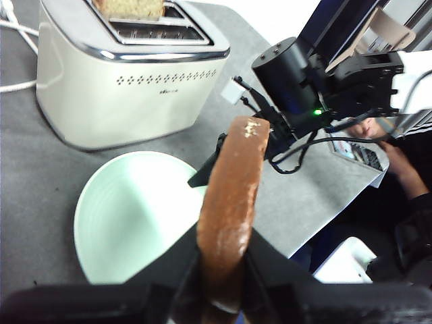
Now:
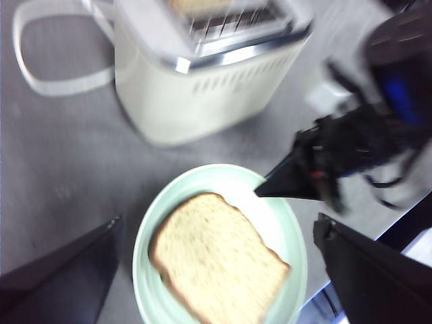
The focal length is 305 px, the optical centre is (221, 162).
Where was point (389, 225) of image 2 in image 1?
[309, 233]
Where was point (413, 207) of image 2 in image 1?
[329, 218]
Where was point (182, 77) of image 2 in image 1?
[108, 66]
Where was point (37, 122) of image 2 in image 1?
out of view
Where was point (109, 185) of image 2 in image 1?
[19, 187]
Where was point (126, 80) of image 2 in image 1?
[48, 77]
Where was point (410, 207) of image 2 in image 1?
[327, 218]
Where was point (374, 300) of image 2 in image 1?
on the gripper
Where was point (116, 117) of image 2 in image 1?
[34, 121]
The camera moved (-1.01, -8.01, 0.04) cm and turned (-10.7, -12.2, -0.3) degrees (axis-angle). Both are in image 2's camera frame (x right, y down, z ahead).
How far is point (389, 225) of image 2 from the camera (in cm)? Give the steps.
In image 1: (309, 233)
Lens distortion: small
With the camera's turn undone = (309, 233) rotated by (10.7, 12.2, 0.3) degrees = (381, 179)
Disparity in y = 179 - 225 = -46 px
Pixels from centre = 179 - 162 = 17 px
Depth = (focal length * move down - pixels from centre * move ahead) / disparity = (305 * (-8.01) - 17 * 0.04) / (-46) = (-2443.05 - 0.68) / (-46) = -2443.73 / (-46) = 53.1 cm
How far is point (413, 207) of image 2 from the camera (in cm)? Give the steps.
In image 1: (329, 218)
Lens distortion: small
With the camera's turn undone = (329, 218) rotated by (10.7, 12.2, 0.3) degrees = (406, 164)
Disparity in y = 164 - 207 = -43 px
Pixels from centre = 164 - 162 = 2 px
Depth = (focal length * move down - pixels from centre * move ahead) / disparity = (305 * (-8.01) - 2 * 0.04) / (-43) = (-2443.05 - 0.08) / (-43) = -2443.13 / (-43) = 56.8 cm
